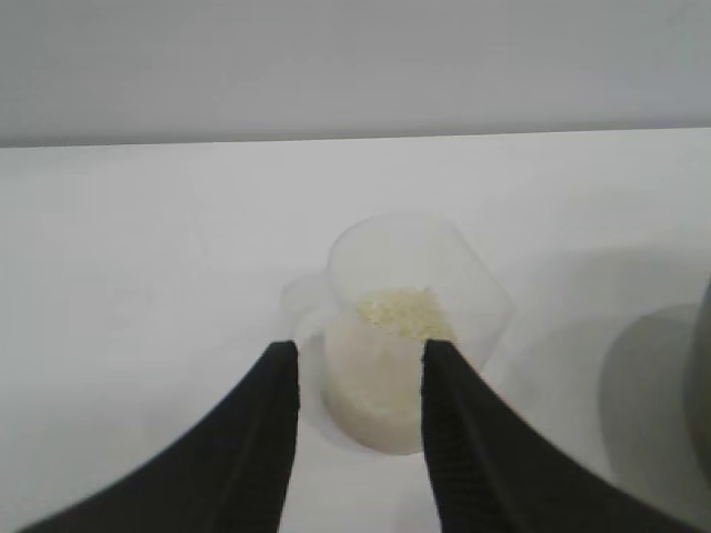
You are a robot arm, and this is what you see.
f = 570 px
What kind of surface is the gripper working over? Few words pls plain white flat surface
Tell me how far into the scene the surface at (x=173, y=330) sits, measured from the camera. about 269 millimetres
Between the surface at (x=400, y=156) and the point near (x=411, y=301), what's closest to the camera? the point near (x=411, y=301)
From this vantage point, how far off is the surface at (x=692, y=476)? about 249 millimetres
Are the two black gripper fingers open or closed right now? open
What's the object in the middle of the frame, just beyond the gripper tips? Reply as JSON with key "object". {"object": "clear container with pale yellow grains inside"}
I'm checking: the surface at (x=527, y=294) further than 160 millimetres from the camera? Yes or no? yes
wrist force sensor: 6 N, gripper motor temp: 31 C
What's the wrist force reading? 6 N
